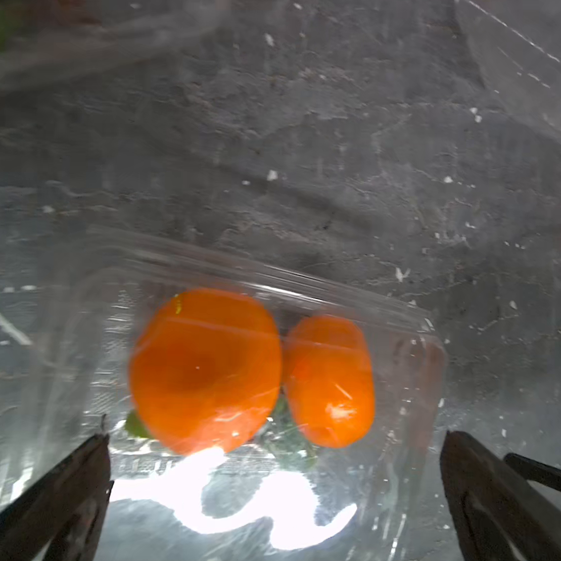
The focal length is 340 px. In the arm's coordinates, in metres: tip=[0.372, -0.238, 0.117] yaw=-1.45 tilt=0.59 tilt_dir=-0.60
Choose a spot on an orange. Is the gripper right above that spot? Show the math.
Orange: at (335, 416)
Where the gripper would land: (204, 359)
Offset right in the image ≈ 0.053 m
Offset up in the image ≈ -0.021 m
Image right, in the arm's axes = (cos(yaw), sin(yaw)) = (cos(-1.45), sin(-1.45)) = (0.121, -0.993)
Image up, in the arm's axes = (-sin(yaw), cos(yaw)) = (0.993, 0.121)
Move = offset right × image right + offset up × image up = 0.053 × (0.121, -0.993) + (-0.021) × (0.993, 0.121) = (-0.014, -0.055) m
Goal = tip + move = (0.372, -0.238) + (-0.014, -0.055) = (0.358, -0.293) m
Distance to move = √((-0.014)² + (-0.055)²) = 0.057 m
Lined up (within 0.02 m)? 0.057 ≥ 0.02, so no
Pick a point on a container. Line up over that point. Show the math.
Container: at (258, 513)
Where the gripper would land: (204, 359)
Offset right in the image ≈ 0.032 m
Offset up in the image ≈ -0.096 m
Image right, in the arm's axes = (cos(yaw), sin(yaw)) = (cos(-1.45), sin(-1.45)) = (0.121, -0.993)
Image up, in the arm's axes = (-sin(yaw), cos(yaw)) = (0.993, 0.121)
Move = offset right × image right + offset up × image up = 0.032 × (0.121, -0.993) + (-0.096) × (0.993, 0.121) = (-0.091, -0.043) m
Goal = tip + move = (0.372, -0.238) + (-0.091, -0.043) = (0.281, -0.281) m
Distance to move = √((-0.091)² + (-0.043)²) = 0.101 m
Lined up already (within 0.02 m)? 0.101 ≥ 0.02, so no
